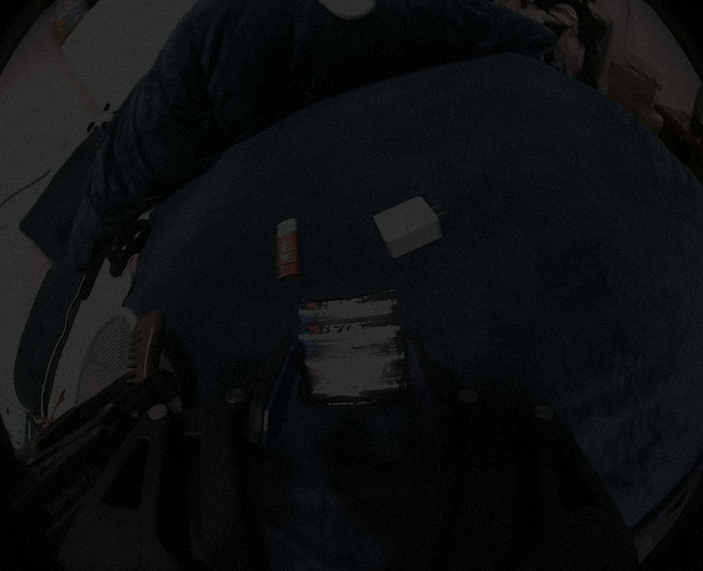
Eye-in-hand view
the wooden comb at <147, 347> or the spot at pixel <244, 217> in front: The wooden comb at <147, 347>
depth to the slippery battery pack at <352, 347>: 4.5 inches
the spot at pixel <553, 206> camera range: 7.3 inches
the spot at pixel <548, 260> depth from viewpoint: 6.6 inches
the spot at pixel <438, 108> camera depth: 13.4 inches
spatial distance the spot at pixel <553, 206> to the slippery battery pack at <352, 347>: 8.7 inches
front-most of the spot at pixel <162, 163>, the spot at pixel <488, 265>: The spot at pixel <488, 265>
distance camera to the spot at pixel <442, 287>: 7.6 inches
